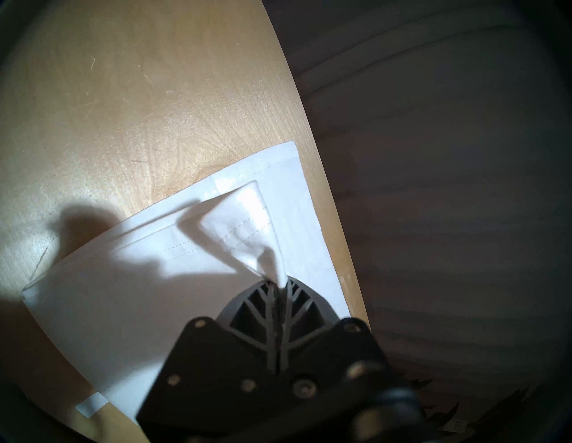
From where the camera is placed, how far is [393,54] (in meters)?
0.571

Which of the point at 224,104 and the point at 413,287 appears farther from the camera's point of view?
the point at 413,287

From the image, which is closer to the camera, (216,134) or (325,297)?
(216,134)

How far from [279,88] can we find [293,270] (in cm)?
23.6

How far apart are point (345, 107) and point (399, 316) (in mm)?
992

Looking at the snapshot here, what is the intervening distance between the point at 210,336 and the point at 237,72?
0.258m

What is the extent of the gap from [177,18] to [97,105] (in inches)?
5.00

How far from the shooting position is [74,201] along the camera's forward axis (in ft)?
0.404

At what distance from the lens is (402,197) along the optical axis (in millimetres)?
767

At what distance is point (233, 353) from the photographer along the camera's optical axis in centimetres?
6.4

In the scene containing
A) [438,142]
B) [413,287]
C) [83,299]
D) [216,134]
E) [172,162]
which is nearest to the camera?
[83,299]

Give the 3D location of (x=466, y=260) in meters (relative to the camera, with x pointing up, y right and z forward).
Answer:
(-0.147, 0.671, 0.702)

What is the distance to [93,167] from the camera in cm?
13.3

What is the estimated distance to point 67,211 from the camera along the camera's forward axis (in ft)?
0.394

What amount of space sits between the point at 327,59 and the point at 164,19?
70.0 centimetres

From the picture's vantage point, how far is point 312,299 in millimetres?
101

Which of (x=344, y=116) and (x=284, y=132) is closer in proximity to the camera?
(x=284, y=132)

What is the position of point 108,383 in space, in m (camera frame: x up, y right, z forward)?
(-0.120, -0.128, 0.123)

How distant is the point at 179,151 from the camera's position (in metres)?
0.179

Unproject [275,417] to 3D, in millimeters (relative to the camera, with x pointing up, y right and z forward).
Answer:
(-45, -2, 43)

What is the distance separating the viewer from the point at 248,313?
0.310 ft

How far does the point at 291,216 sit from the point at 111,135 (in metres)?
0.196

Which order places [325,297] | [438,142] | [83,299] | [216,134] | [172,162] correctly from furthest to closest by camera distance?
[438,142]
[325,297]
[216,134]
[172,162]
[83,299]
